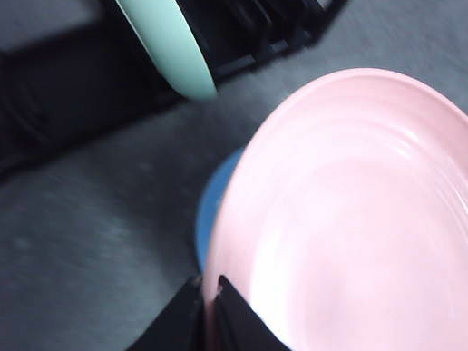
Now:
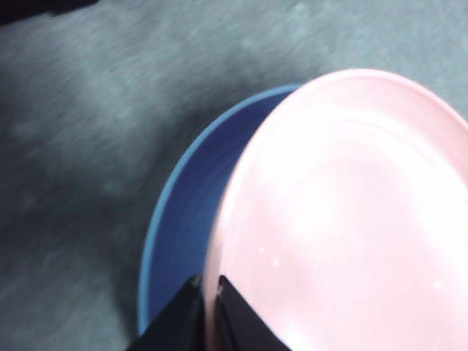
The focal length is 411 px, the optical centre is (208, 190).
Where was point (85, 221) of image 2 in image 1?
[173, 207]
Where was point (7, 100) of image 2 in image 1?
[138, 154]
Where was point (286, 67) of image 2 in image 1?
hidden
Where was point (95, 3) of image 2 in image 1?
[174, 105]
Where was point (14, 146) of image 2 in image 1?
[142, 174]
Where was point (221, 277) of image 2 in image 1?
on the gripper
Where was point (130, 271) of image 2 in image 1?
[194, 230]
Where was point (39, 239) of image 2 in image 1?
[153, 215]
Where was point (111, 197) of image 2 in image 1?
[184, 196]
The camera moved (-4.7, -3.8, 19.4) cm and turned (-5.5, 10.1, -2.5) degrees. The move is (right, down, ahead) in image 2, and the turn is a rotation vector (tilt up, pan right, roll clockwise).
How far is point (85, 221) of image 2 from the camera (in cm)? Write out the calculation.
In image 1: (173, 207)
Lens distortion: small
With the camera's turn undone = (173, 207) rotated by (5.5, -10.1, 2.5) degrees = (98, 164)
Parallax in y = 164 − 221 = -57 px
Pixels from centre = 164 − 190 = -26 px
Depth = (focal length × move down − pixels from centre × move ahead) ÷ parallax = (411 × (-3.8) − (-26) × 19.4) ÷ (-57) = (-1561.8 − (-504.4)) ÷ (-57) = -1057.4 ÷ (-57) = 18.6 cm
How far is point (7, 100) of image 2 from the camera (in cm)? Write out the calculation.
In image 1: (138, 154)
Lens distortion: small
With the camera's turn undone = (138, 154) rotated by (5.5, -10.1, 2.5) degrees = (61, 106)
Parallax in x = 61 − 7 = 54 px
Pixels from centre = 61 − 208 = -147 px
Depth = (focal length × move right − pixels from centre × move ahead) ÷ parallax = (411 × (-4.7) − (-147) × 19.4) ÷ 54 = (-1931.7 − (-2851.8)) ÷ 54 = 920.1 ÷ 54 = 17.0 cm
